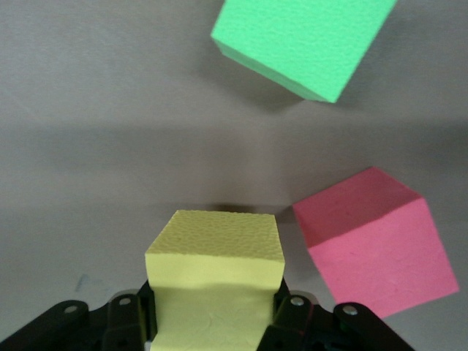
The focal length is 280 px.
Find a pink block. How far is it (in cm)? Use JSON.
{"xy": [377, 252], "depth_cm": 14.1}
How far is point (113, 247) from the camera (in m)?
0.217
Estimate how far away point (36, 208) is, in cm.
21.0
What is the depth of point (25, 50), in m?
0.178
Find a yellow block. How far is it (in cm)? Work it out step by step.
Pixel: (215, 263)
Opposite edges: (149, 280), (280, 280)
Span in the image = 280 - 149 = 131 px
Physical span ~ 5.9 cm
Distance = focal length * physical span / span in the image = 280 * 5.9 / 131 = 12.6 cm
